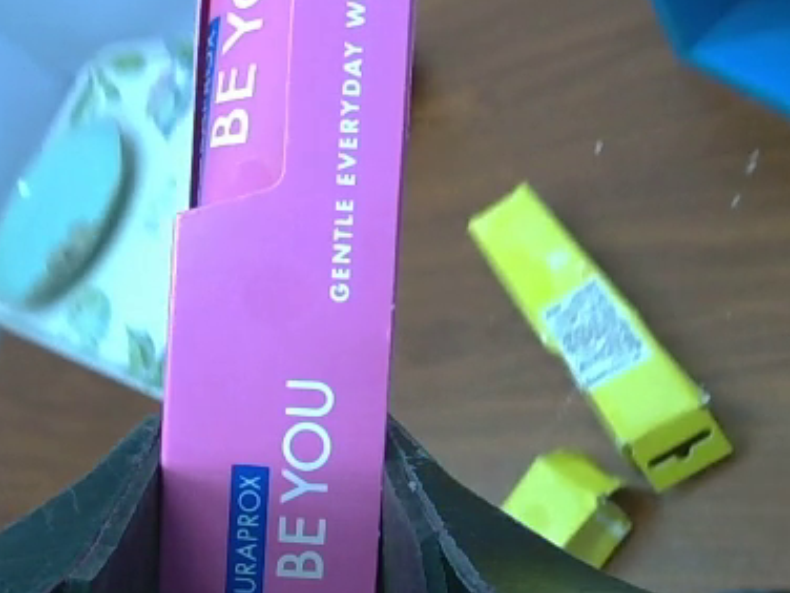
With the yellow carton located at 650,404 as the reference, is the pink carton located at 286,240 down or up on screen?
Up.
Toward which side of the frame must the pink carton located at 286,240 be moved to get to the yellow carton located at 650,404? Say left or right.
Right.
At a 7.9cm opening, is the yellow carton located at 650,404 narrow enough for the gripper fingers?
Yes.
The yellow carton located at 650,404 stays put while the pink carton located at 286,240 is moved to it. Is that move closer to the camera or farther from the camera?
Farther.
